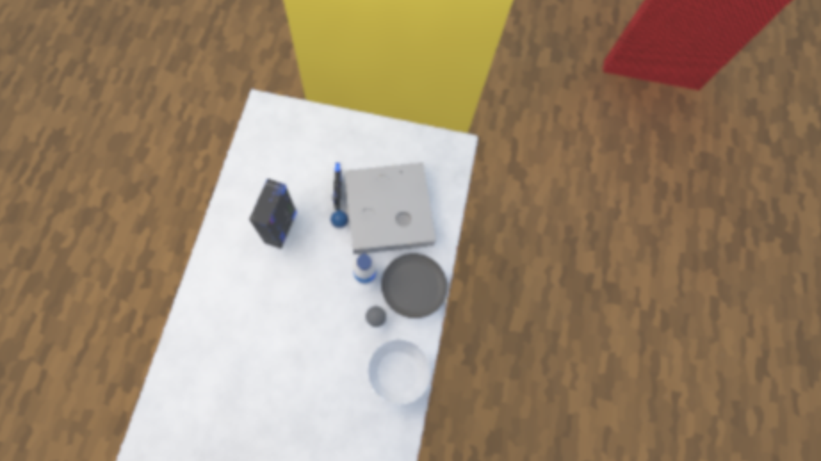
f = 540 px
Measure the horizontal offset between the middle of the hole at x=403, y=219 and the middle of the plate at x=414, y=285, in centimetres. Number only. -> 13.5
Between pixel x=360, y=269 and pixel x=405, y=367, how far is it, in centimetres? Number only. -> 21.1
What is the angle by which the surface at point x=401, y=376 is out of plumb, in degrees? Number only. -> 90
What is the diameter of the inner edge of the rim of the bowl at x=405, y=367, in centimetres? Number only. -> 11.4
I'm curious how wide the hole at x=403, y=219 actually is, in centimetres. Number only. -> 3.4
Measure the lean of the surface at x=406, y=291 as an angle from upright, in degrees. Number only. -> 90
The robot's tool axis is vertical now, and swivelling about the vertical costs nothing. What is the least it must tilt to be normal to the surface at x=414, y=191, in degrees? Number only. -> 0
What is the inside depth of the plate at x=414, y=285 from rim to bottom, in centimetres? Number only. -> 1.4
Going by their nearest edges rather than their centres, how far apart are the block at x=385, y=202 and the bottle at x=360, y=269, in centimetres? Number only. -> 1.8
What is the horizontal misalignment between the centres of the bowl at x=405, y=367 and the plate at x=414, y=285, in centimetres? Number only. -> 17.2
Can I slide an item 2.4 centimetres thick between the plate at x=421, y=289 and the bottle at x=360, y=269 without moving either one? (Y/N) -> N
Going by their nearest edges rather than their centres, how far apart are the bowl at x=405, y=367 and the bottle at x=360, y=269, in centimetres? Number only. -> 12.4
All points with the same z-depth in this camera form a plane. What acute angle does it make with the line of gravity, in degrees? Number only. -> 72
